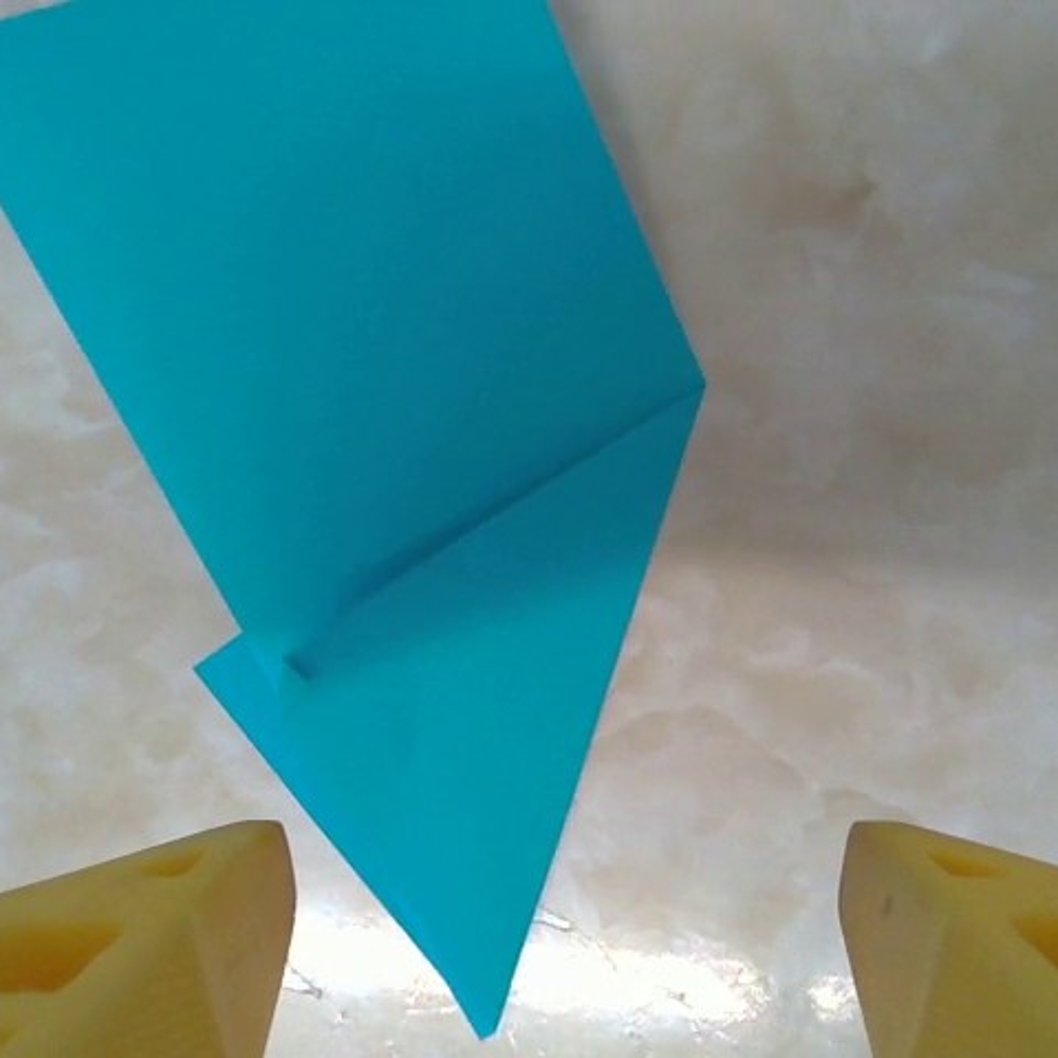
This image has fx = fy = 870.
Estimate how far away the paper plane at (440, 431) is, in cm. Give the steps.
Physical size ~ 9.6 cm
Edges: (194, 545), (676, 322)
Size in the image = sqrt((676 - 194)**2 + (545 - 322)**2) = 531 px
Distance = focal length * physical size / size in the image = 870 * 9.6 / 531 = 15.7 cm
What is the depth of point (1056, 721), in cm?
16.6
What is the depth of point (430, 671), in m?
0.153
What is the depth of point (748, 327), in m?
0.168
